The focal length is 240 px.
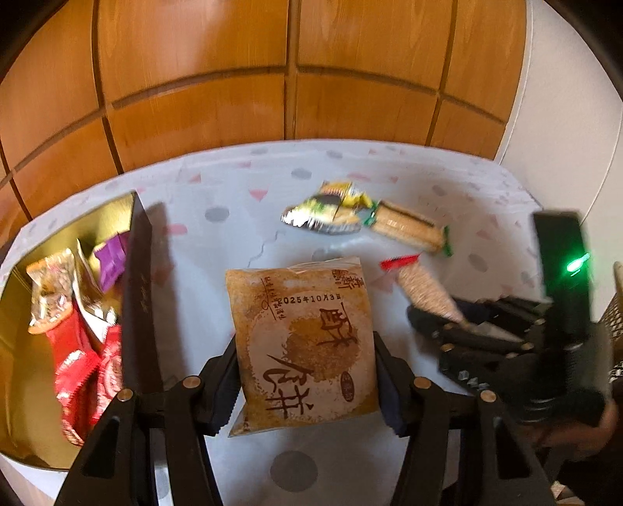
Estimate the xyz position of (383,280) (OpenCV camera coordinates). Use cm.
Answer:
(7.1, 0.8, 21.5)

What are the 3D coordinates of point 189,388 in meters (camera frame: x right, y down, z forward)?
(-0.040, 0.040, 0.068)

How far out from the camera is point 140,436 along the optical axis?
49 mm

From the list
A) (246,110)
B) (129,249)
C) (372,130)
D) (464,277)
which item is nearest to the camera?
(129,249)

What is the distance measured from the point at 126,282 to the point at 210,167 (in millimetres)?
276

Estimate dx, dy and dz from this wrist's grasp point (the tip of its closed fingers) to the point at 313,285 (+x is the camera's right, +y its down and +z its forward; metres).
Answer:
(0.003, -0.029, -0.018)

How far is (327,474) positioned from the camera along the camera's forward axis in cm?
11.1

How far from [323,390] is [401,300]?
144 mm

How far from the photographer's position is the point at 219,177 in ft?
1.05

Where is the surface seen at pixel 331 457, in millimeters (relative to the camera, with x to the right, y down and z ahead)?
(16, 118, 119)

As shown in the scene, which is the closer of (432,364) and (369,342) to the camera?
(369,342)

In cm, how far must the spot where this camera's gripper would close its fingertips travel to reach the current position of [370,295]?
9.2

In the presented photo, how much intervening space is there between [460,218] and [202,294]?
360mm

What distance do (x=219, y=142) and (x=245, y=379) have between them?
475 mm

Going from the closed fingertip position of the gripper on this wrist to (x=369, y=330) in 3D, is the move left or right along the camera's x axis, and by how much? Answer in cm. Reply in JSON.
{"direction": "right", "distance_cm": 2.8}

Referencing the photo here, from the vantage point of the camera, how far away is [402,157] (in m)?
0.43

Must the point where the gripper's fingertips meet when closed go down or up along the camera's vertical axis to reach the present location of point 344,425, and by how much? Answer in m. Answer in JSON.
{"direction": "down", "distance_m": 0.066}

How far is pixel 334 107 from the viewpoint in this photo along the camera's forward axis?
41.7cm

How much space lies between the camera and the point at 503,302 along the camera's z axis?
0.15m

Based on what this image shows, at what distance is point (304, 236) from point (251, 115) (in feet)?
1.07

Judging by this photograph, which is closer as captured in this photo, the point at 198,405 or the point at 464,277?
the point at 198,405

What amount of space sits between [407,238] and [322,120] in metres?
0.35

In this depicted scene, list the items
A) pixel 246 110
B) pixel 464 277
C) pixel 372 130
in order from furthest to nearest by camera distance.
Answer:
pixel 372 130 → pixel 246 110 → pixel 464 277

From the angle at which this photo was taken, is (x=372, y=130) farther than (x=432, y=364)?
Yes

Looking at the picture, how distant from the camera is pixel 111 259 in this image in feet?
0.59

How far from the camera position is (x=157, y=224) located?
25.0cm

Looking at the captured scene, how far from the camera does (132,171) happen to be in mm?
356
